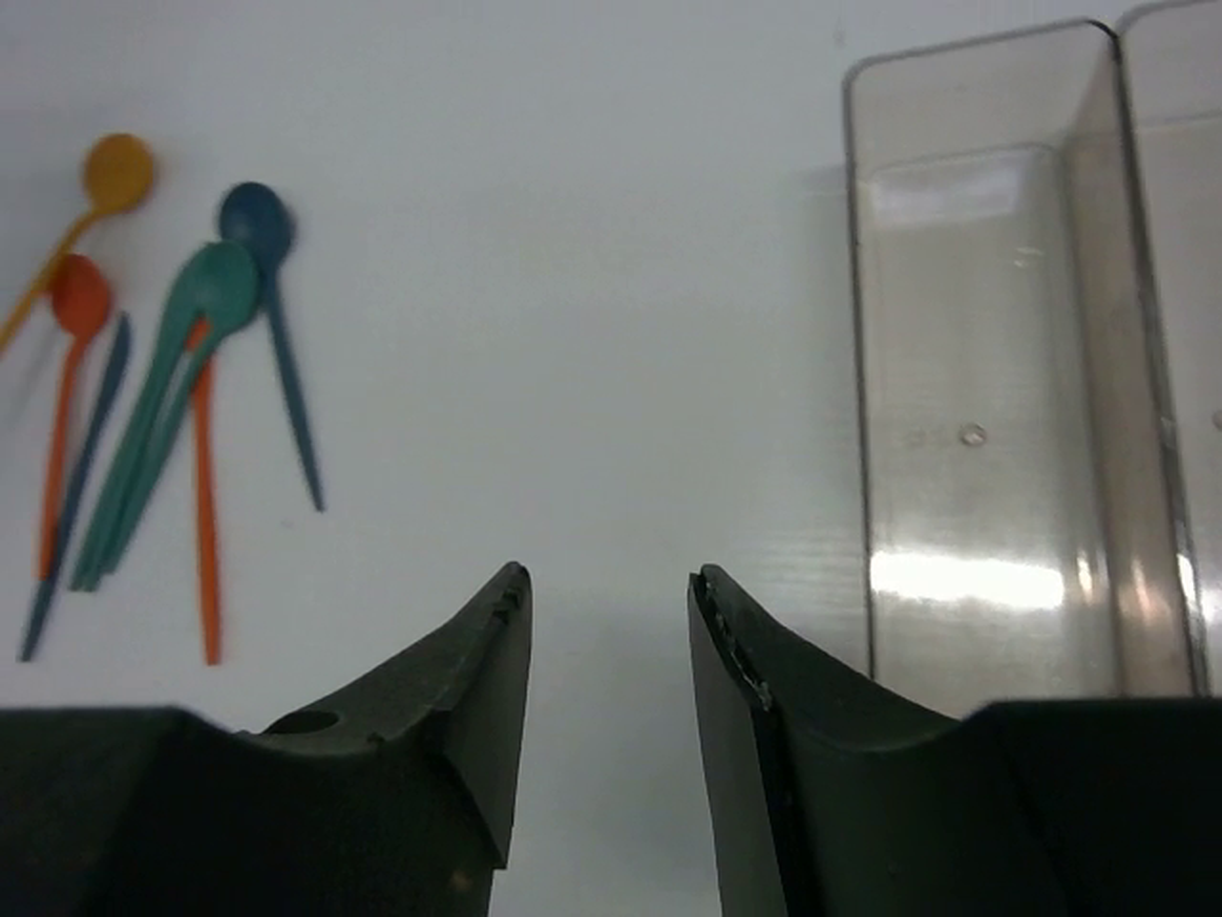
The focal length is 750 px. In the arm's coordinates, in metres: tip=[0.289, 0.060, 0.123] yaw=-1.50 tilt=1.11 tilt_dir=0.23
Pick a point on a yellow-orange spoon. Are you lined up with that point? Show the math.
Yellow-orange spoon: at (121, 167)
Going straight down, the gripper lands at: (728, 612)
Offset right in the image ≈ -0.325 m
Offset up in the image ≈ 0.249 m
Image right, in the arm's axes = (cos(yaw), sin(yaw)) = (cos(-1.50), sin(-1.50)) = (0.071, -0.997)
Image up, in the arm's axes = (-sin(yaw), cos(yaw)) = (0.997, 0.071)
Move = offset right · image right + offset up · image up = -0.325 · (0.071, -0.997) + 0.249 · (0.997, 0.071) = (0.225, 0.342) m
Target = tip + move = (0.289, 0.060) + (0.225, 0.342) = (0.514, 0.402) m
Length of the move = √(0.225² + 0.342²) = 0.409 m
Lined up (within 0.02 m)? 0.409 ≥ 0.02, so no
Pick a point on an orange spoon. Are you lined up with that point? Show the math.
Orange spoon: at (79, 287)
Going straight down, the gripper lands at: (728, 612)
Offset right in the image ≈ -0.340 m
Offset up in the image ≈ 0.178 m
Image right, in the arm's axes = (cos(yaw), sin(yaw)) = (cos(-1.50), sin(-1.50)) = (0.071, -0.997)
Image up, in the arm's axes = (-sin(yaw), cos(yaw)) = (0.997, 0.071)
Move = offset right · image right + offset up · image up = -0.340 · (0.071, -0.997) + 0.178 · (0.997, 0.071) = (0.153, 0.352) m
Target = tip + move = (0.289, 0.060) + (0.153, 0.352) = (0.442, 0.412) m
Length of the move = √(0.153² + 0.352²) = 0.384 m
Lined up (within 0.02 m)? 0.384 ≥ 0.02, so no
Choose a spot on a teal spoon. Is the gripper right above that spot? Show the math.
Teal spoon: at (218, 276)
Going straight down, the gripper lands at: (728, 612)
Offset right in the image ≈ -0.244 m
Offset up in the image ≈ 0.168 m
Image right, in the arm's axes = (cos(yaw), sin(yaw)) = (cos(-1.50), sin(-1.50)) = (0.071, -0.997)
Image up, in the arm's axes = (-sin(yaw), cos(yaw)) = (0.997, 0.071)
Move = offset right · image right + offset up · image up = -0.244 · (0.071, -0.997) + 0.168 · (0.997, 0.071) = (0.150, 0.255) m
Target = tip + move = (0.289, 0.060) + (0.150, 0.255) = (0.439, 0.315) m
Length of the move = √(0.150² + 0.255²) = 0.296 m
Lined up (within 0.02 m)? 0.296 ≥ 0.02, so no
